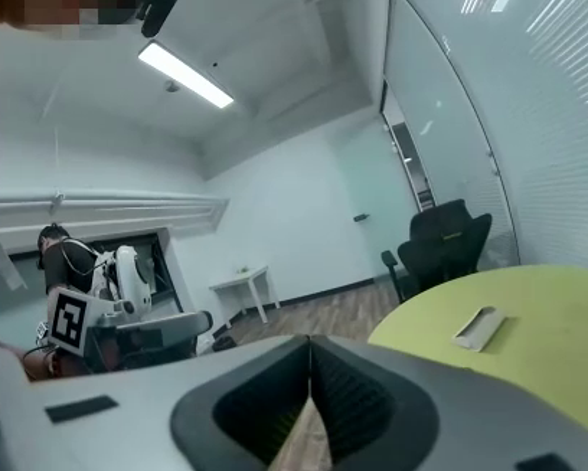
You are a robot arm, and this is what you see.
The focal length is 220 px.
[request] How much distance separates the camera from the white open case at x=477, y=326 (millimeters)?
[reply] It's 445 millimeters away.
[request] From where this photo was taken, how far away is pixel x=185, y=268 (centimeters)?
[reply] Estimated at 296.0 centimeters.
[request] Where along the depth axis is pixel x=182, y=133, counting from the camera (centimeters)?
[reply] It's 328.5 centimeters away.
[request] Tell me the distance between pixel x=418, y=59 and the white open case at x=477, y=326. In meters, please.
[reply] That's roughly 1.567 meters.
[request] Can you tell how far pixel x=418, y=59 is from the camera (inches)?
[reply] It's about 40.9 inches away.
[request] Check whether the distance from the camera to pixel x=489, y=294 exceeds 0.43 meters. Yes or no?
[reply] Yes
